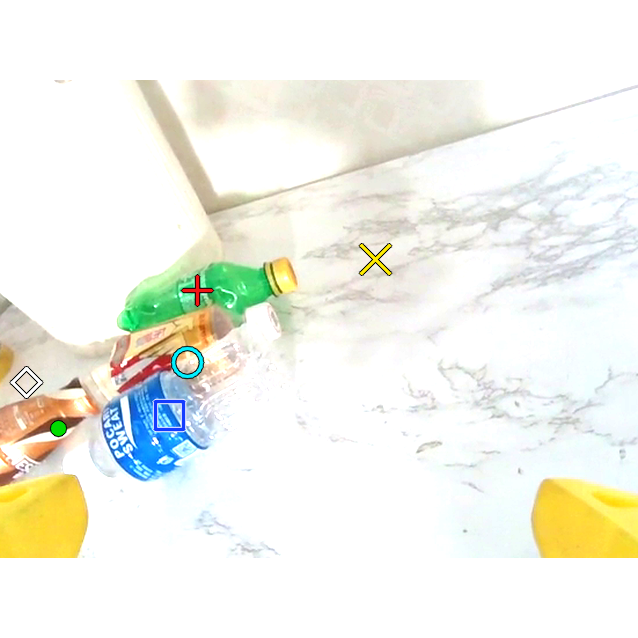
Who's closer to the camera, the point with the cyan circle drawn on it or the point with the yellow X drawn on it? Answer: The point with the cyan circle drawn on it.
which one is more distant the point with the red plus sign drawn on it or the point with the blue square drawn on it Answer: The point with the red plus sign drawn on it.
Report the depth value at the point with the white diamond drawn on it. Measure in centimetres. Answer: 50.5 cm.
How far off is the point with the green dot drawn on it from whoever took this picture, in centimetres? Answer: 37.2 cm.
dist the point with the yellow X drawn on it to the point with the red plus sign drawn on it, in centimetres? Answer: 15.9 cm.
